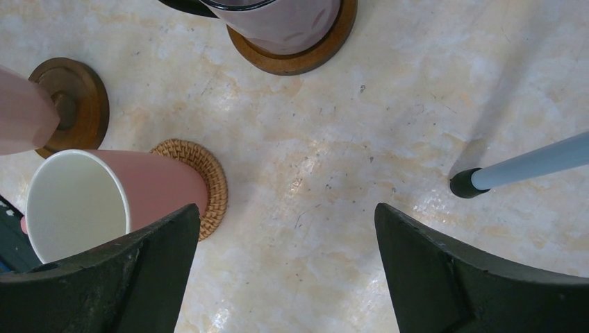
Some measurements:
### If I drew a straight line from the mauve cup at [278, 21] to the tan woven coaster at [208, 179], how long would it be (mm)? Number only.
151

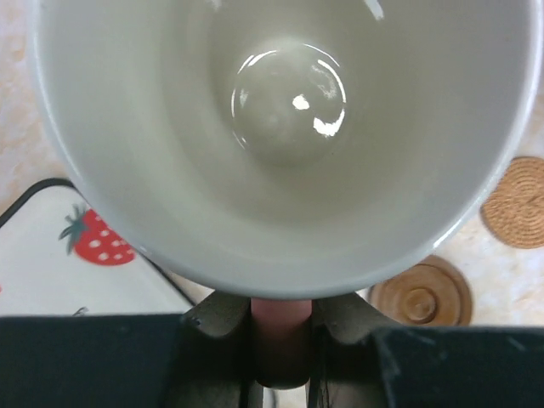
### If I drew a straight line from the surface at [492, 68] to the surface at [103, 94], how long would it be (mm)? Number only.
93

